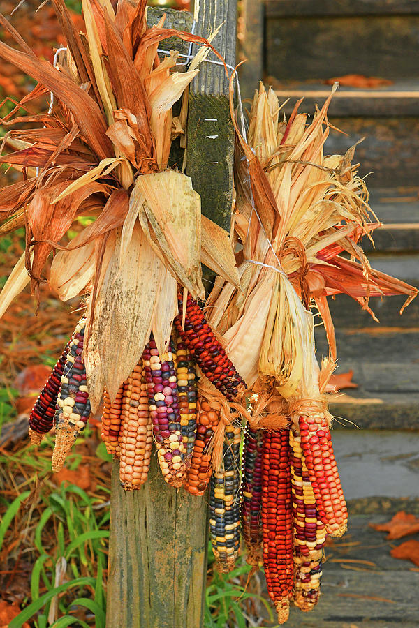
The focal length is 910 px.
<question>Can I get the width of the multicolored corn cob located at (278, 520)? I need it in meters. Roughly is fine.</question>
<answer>0.03m</answer>
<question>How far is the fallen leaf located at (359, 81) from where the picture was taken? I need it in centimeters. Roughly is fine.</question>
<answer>156cm</answer>
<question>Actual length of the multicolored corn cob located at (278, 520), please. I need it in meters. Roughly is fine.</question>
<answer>0.17m</answer>
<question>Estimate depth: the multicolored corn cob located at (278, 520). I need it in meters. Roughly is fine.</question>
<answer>0.81m</answer>
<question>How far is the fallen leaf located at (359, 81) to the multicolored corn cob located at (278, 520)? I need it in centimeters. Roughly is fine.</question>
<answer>96cm</answer>
